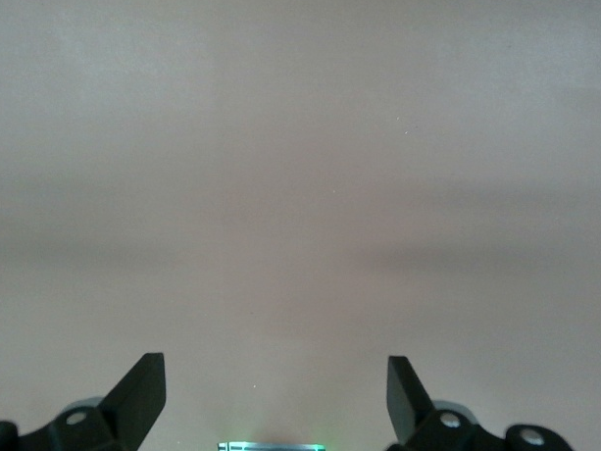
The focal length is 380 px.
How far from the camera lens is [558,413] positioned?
0.652 meters

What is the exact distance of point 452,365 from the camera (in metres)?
0.629

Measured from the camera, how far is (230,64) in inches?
19.73

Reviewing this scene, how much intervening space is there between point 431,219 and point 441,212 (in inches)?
0.67

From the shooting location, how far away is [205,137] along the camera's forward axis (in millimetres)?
529

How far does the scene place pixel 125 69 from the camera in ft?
1.653

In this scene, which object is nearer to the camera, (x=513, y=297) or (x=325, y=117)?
(x=325, y=117)

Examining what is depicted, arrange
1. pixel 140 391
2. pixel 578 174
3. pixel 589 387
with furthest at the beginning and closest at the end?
pixel 589 387 → pixel 578 174 → pixel 140 391

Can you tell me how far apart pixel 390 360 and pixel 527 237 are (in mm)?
527

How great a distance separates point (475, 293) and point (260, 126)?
417 millimetres

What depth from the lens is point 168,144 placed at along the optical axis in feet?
1.746

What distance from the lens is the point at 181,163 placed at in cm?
53.9

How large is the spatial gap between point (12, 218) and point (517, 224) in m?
0.753

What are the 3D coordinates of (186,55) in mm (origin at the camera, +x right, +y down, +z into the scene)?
(-150, -224, 499)

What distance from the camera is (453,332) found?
2.007 feet

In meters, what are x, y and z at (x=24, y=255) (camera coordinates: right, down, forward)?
(-0.425, 0.046, 0.583)

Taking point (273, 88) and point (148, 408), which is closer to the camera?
point (148, 408)

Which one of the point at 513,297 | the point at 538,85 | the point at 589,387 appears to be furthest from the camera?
the point at 589,387

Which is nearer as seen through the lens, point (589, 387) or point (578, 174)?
point (578, 174)

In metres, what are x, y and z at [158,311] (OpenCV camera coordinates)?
(-0.228, 0.137, 0.608)

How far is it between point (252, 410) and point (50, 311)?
37.3 centimetres

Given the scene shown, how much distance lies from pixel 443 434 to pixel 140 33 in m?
0.554

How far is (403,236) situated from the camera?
0.567 metres
